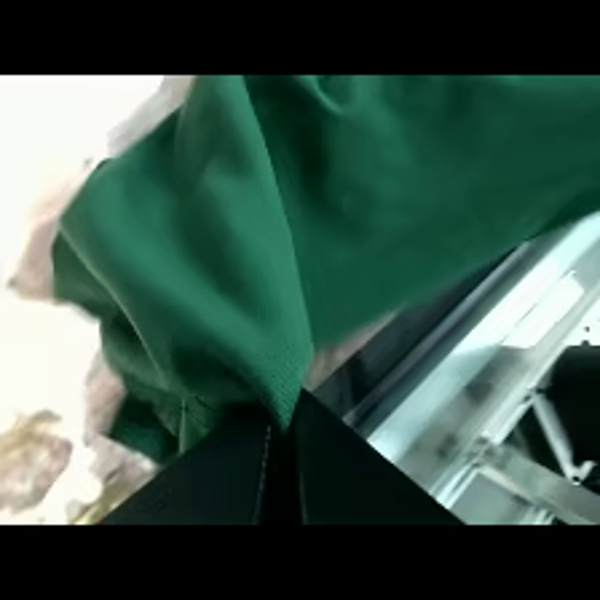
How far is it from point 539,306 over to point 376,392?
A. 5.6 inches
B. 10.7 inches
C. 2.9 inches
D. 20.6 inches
B.
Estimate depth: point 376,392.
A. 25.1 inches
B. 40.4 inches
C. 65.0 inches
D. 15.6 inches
A.
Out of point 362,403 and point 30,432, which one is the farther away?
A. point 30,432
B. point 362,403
B.
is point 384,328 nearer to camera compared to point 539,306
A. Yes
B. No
A.
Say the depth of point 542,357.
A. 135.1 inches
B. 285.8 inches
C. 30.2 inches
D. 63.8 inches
C.
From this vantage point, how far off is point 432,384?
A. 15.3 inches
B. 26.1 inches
B.
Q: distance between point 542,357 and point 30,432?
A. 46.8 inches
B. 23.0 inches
B.
